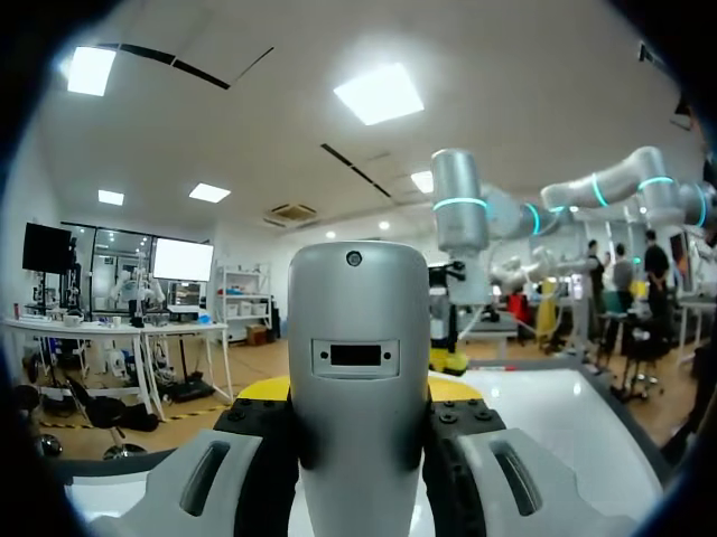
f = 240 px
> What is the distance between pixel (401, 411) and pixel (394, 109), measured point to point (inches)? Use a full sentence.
In the real scene, pixel (401, 411) and pixel (394, 109) are separated by 89.0 in, point to point.
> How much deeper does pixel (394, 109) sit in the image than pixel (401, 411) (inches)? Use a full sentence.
The range offset of pixel (394, 109) beyond pixel (401, 411) is 64.6 in.
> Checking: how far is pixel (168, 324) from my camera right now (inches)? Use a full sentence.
The distance from the camera to pixel (168, 324) is 56.5 in.
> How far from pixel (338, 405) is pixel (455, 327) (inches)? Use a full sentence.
The Euclidean distance from pixel (455, 327) to pixel (338, 405) measures 15.6 in.
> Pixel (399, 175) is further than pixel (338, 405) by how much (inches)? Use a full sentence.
The distance from the camera to pixel (399, 175) exceeds that to pixel (338, 405) by 119.9 in.
